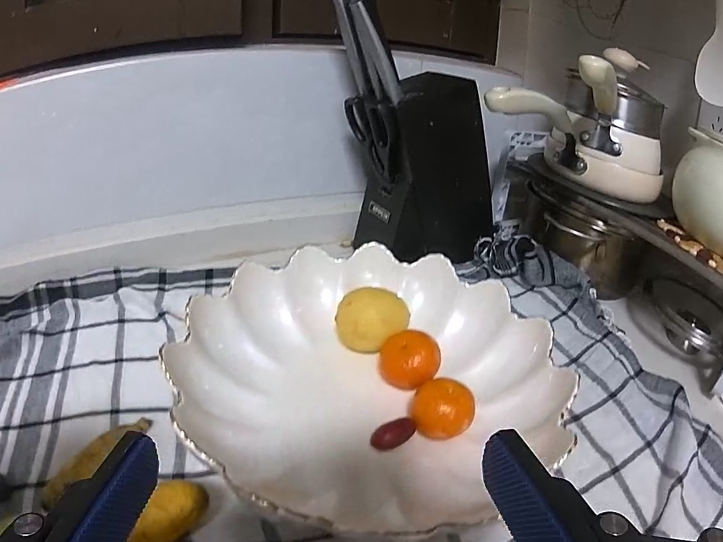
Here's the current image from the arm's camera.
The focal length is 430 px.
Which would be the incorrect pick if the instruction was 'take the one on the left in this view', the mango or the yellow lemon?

the yellow lemon

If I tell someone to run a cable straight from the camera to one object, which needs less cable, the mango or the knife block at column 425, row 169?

the mango

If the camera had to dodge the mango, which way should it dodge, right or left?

right

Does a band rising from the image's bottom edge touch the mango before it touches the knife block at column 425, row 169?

yes

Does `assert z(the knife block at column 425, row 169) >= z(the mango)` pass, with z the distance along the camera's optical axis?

yes

